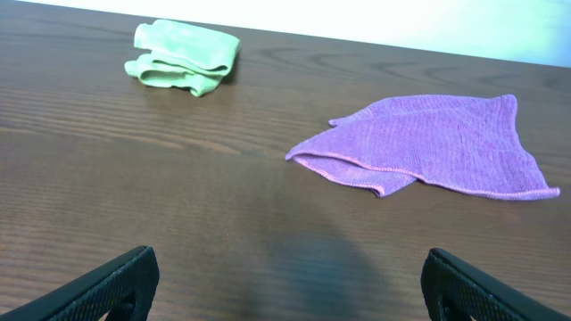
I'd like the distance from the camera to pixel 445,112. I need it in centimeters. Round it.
41 centimeters.
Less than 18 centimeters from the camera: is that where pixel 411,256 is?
No.
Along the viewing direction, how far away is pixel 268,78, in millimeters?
437 millimeters.
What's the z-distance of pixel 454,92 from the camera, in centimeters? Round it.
47 centimeters.
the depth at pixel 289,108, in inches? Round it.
15 inches.
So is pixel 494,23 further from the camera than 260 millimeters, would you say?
Yes.
